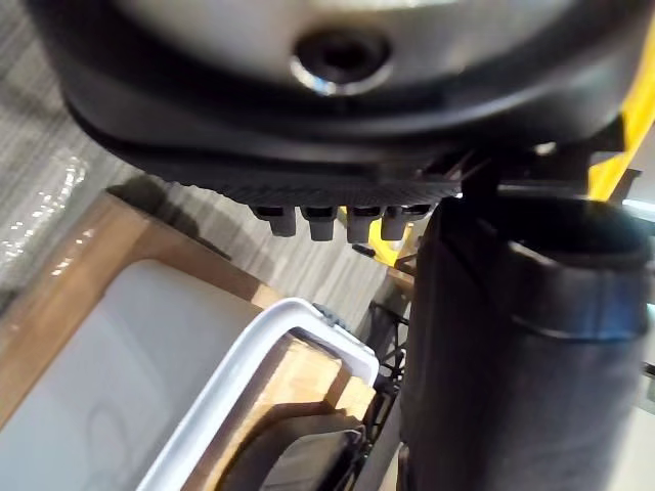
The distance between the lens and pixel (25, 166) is 510 millimeters.
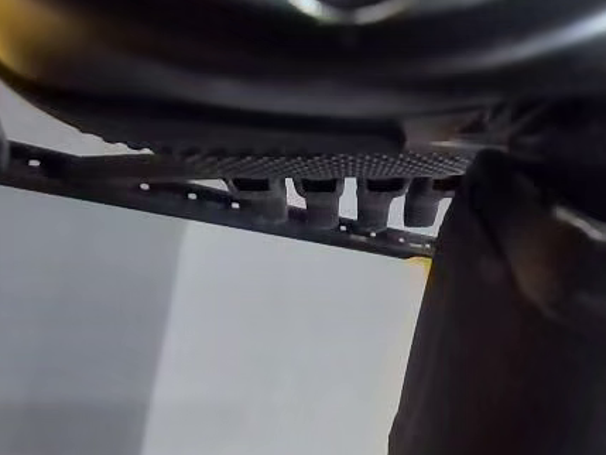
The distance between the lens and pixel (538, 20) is 43 millimeters.
